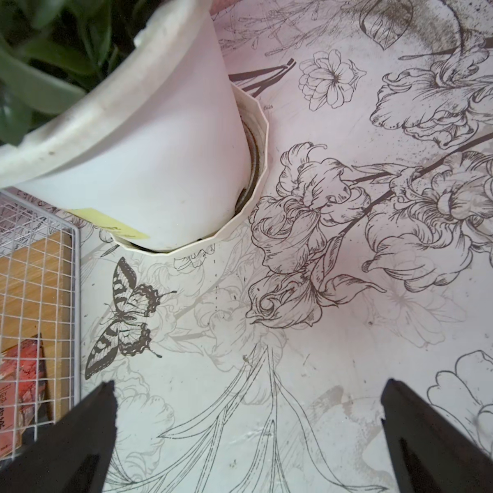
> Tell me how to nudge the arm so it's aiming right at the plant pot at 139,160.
2.0 in left; 2.4 in up.
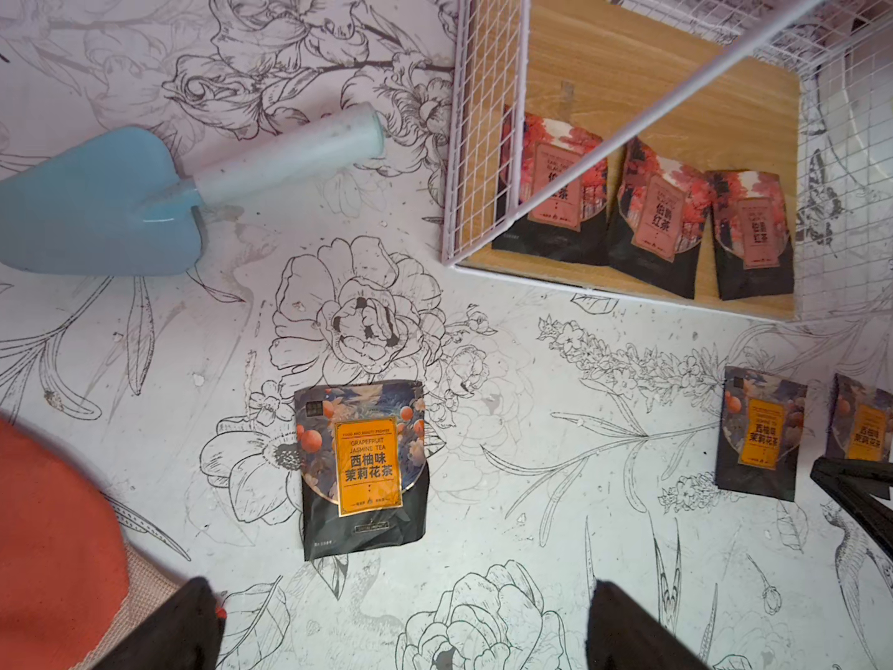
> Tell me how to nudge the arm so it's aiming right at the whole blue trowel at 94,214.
6.1 in left; 2.2 in up.
